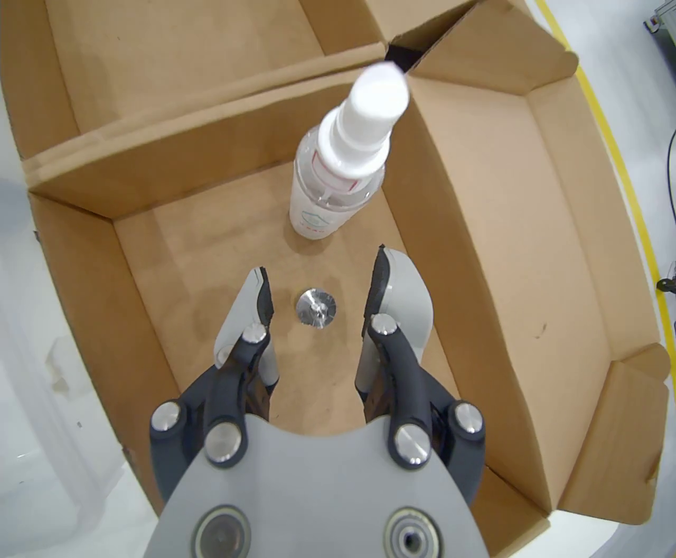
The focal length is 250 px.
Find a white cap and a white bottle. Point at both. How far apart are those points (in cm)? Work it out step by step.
White cap: pixel (355, 132), depth ≈ 7.3 cm
White bottle: pixel (339, 165), depth ≈ 8.7 cm
Difference in the image plane ≈ 0.6 cm
Depth difference = 8.7 - 7.3 = 1.4 cm
Straight-line distance = √(difference in the image plane² + depth difference²) = √(0.6² + 1.4²) = 1.5 cm
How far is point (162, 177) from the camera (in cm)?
15.7
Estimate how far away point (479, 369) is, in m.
0.183
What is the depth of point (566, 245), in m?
0.228
